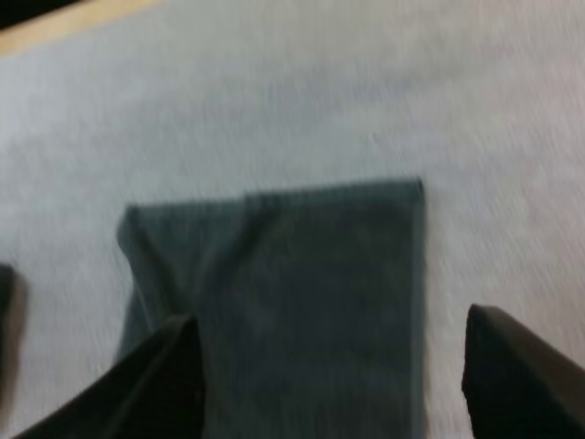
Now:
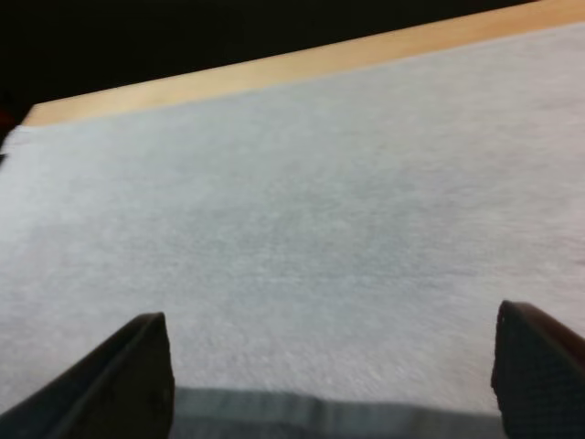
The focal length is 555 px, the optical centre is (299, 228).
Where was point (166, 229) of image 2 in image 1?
[119, 123]
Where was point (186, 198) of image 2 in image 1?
[129, 96]
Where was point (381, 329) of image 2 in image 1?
[284, 158]
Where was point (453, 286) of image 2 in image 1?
[325, 120]
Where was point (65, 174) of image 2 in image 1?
[22, 96]
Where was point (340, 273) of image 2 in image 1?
[252, 128]
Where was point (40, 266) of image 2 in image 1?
[26, 171]
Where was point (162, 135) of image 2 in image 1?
[96, 50]
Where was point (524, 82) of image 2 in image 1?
out of view
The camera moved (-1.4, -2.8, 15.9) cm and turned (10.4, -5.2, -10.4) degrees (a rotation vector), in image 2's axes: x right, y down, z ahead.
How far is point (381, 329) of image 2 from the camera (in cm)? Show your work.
In image 1: (284, 158)
Lens distortion: small
Corrected for the turn = (284, 158) rotated by (-10.4, 5.2, 10.4) degrees = (338, 262)
Disparity in y = 262 - 329 = -67 px
Pixels from centre = 262 - 228 = 34 px
Depth = (focal length * move down - pixels from centre * move ahead) / disparity = (555 * (-2.8) - 34 * 15.9) / (-67) = (-1554 - 540.6) / (-67) = -2094.6 / (-67) = 31.3 cm
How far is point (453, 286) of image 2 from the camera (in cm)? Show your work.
In image 1: (325, 120)
Lens distortion: small
Corrected for the turn = (325, 120) rotated by (-10.4, 5.2, 10.4) degrees = (385, 232)
Disparity in x = 385 - 453 = -68 px
Pixels from centre = 385 - 299 = 86 px
Depth = (focal length * move right - pixels from centre * move ahead) / disparity = (555 * (-1.4) - 86 * 15.9) / (-68) = (-777 - 1367.4) / (-68) = -2144.4 / (-68) = 31.5 cm
